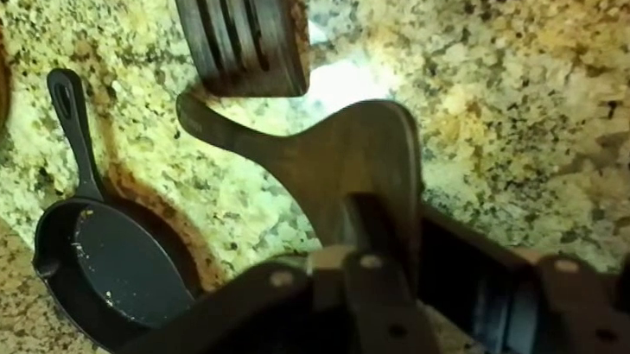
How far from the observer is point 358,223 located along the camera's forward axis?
0.153 metres

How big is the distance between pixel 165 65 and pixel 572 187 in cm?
26.3

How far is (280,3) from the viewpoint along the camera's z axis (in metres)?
0.357

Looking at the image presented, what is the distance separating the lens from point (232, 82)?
39.8cm

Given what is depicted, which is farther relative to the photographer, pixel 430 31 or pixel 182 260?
pixel 182 260

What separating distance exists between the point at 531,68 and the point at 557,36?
0.77 inches

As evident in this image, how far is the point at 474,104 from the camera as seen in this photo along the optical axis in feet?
1.139

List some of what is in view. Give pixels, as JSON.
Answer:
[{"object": "wooden spoon", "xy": [330, 157]}]

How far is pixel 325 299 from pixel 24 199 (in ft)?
1.654

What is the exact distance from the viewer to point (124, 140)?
0.470 metres

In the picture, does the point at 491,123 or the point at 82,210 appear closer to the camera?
the point at 491,123

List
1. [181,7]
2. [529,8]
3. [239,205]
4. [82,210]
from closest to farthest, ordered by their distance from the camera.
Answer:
[529,8]
[181,7]
[239,205]
[82,210]

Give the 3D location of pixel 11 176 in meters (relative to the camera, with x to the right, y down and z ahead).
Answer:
(-0.269, 0.000, 0.550)

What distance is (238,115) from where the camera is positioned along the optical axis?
0.415 meters

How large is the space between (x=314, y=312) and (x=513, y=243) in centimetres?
27.9

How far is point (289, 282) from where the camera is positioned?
0.118m

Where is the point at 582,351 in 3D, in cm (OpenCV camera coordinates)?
(3.9, 2.6, 9.5)

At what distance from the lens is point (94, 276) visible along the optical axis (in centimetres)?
55.3
